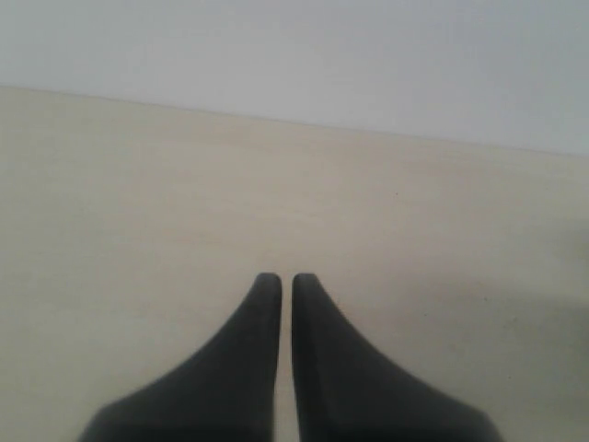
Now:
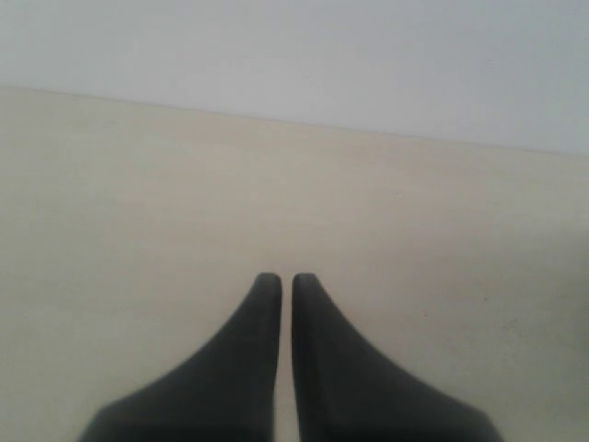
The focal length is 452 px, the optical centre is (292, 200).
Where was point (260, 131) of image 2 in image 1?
[260, 131]
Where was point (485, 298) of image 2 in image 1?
[485, 298]
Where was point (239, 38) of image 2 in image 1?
[239, 39]
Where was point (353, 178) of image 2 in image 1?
[353, 178]
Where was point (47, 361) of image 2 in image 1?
[46, 361]
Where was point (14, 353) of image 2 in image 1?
[13, 353]
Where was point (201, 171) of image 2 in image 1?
[200, 172]
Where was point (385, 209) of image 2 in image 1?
[384, 209]
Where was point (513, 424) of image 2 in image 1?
[512, 423]
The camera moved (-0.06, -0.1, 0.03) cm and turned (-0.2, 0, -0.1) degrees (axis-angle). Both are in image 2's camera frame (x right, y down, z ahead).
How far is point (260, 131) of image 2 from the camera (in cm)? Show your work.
Same point in image 1: (260, 131)
Lens distortion: small
Without the rotation = (260, 131) rotated by (0.2, 0, 0.1) degrees = (260, 129)
Disparity in y = 129 − 131 = -2 px, too small to triangulate
Depth by eye ≈ 66.9 cm
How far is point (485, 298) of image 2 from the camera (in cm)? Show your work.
Same point in image 1: (485, 298)
Lens distortion: small
Without the rotation = (485, 298) rotated by (0.2, 0, 0.1) degrees = (485, 297)
Disparity in y = 297 − 298 = -1 px, too small to triangulate
Depth by eye ≈ 40.9 cm
